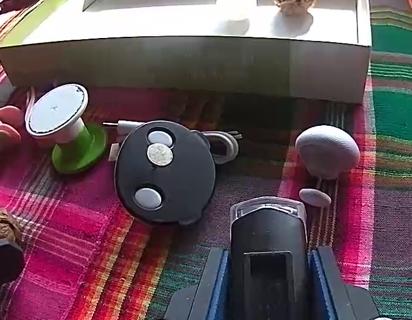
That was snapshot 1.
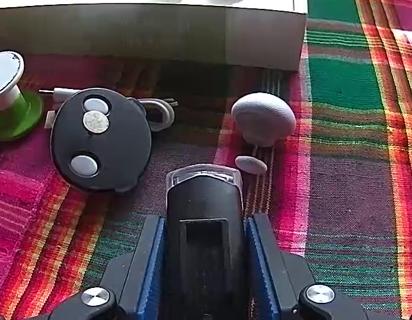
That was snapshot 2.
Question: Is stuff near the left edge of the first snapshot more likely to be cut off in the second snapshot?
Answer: yes

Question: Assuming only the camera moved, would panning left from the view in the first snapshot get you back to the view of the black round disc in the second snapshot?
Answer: no

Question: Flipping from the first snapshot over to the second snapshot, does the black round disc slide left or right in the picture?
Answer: left

